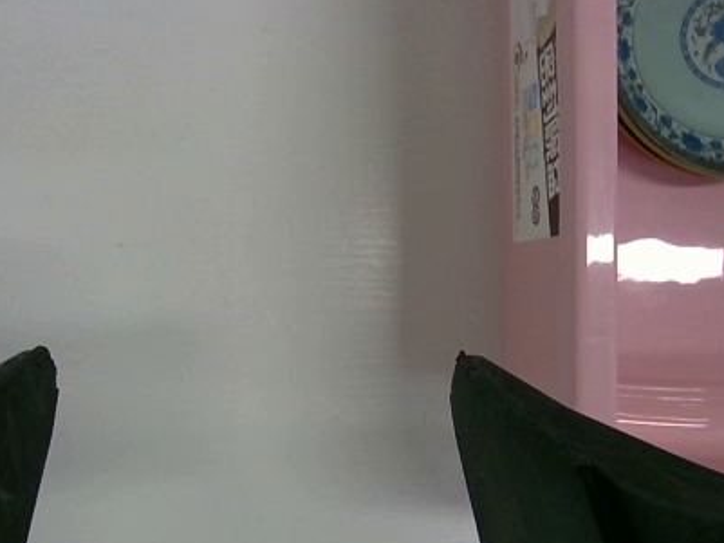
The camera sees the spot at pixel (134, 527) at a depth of 36 centimetres.
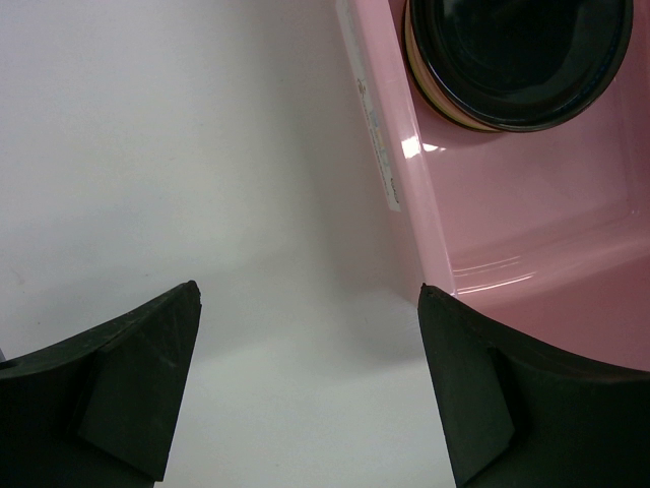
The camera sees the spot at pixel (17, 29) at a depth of 28 centimetres.
